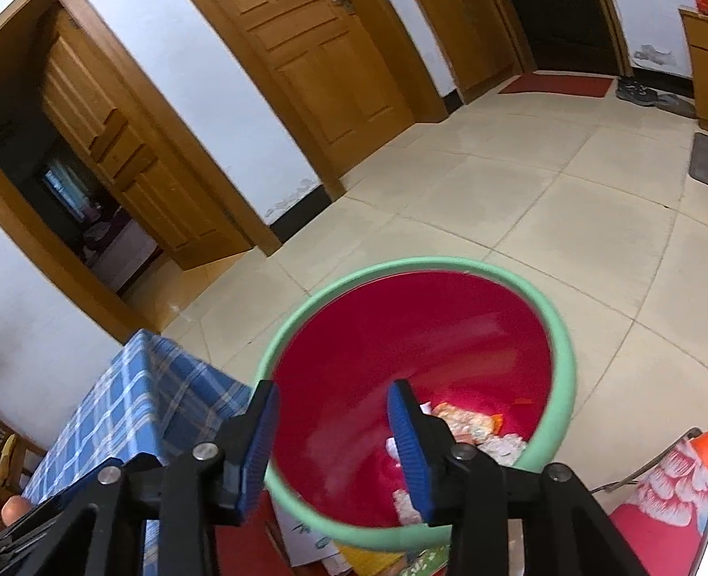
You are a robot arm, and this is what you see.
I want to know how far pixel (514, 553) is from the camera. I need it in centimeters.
42.4 cm.

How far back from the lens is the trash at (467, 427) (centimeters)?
38.2 cm.

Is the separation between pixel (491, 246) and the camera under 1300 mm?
Yes.

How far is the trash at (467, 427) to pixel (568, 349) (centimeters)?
25.7 cm.

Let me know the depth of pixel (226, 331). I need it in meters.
1.390 m.

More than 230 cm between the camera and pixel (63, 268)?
No.

